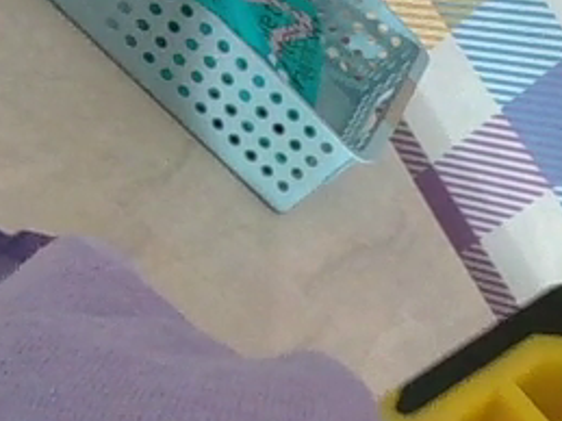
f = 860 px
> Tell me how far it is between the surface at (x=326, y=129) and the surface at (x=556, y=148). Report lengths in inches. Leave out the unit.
11.6
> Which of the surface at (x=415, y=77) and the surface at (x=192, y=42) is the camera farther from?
surface at (x=415, y=77)
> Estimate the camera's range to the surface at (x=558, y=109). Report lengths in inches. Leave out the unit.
29.1
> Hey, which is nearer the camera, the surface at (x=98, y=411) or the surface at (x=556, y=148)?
surface at (x=98, y=411)
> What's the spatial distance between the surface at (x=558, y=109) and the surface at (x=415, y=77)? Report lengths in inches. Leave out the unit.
6.2
